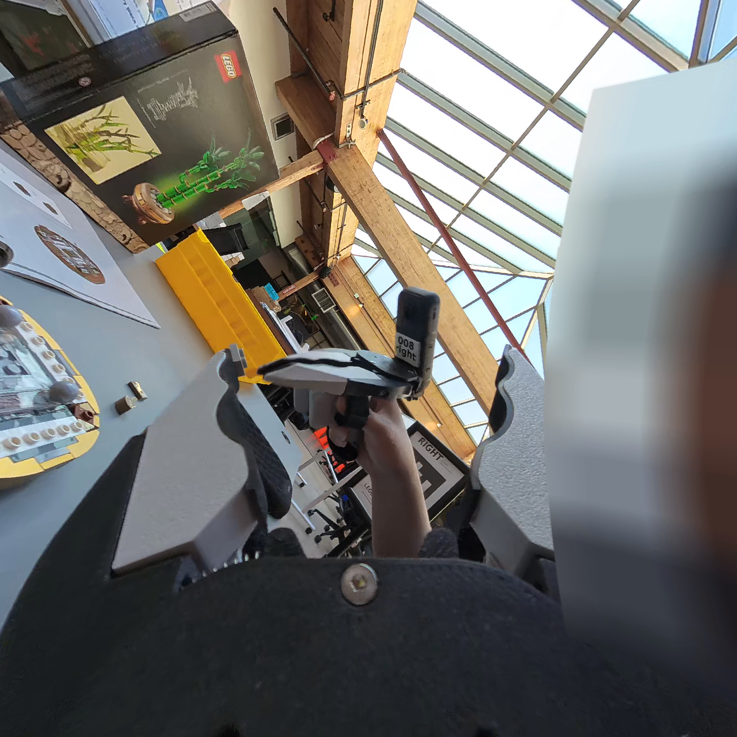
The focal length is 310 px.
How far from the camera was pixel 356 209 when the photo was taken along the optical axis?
15.704 feet

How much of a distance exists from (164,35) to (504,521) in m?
0.531

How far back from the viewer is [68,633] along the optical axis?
0.158ft

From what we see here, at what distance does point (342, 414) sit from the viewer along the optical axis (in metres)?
0.278

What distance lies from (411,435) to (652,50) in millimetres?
4637

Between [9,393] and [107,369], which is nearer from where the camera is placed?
[9,393]

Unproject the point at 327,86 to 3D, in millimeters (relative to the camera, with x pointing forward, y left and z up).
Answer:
(3841, 508, 3497)

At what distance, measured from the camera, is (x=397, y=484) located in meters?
0.305

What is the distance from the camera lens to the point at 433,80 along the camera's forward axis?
420.9 cm

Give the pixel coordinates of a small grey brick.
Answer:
[238, 357]

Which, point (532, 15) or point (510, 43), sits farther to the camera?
point (510, 43)

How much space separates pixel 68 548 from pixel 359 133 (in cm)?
591.1

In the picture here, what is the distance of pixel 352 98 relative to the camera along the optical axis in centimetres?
401.9

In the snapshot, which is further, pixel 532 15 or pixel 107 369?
pixel 532 15

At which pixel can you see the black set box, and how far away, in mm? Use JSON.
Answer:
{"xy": [151, 119], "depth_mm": 354}

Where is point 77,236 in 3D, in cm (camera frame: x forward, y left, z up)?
(32.0, 30.2, 13.7)

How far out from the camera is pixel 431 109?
14.956ft

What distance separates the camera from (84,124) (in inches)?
12.76

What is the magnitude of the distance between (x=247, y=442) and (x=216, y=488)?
12.46 inches
